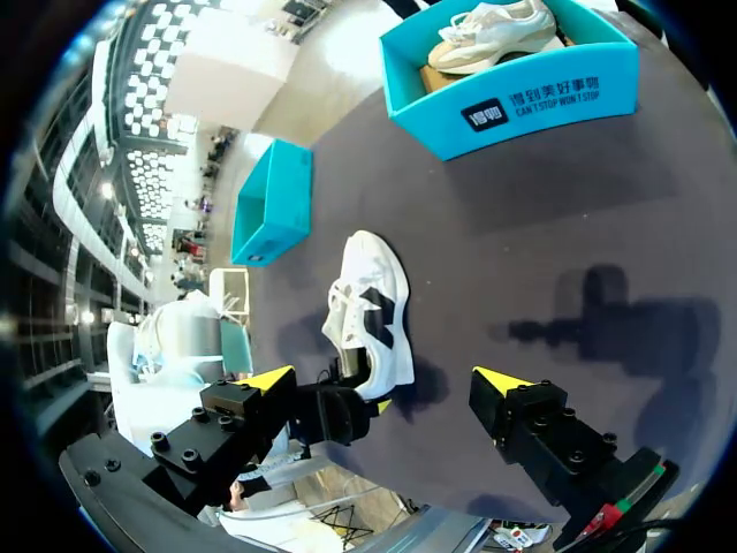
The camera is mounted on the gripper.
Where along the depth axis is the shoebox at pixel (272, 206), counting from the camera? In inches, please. 21.4 inches.
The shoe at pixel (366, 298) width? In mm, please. 124 millimetres.
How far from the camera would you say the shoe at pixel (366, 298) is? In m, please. 0.364 metres.
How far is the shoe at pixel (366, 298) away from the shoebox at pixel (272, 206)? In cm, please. 38.1 centimetres.
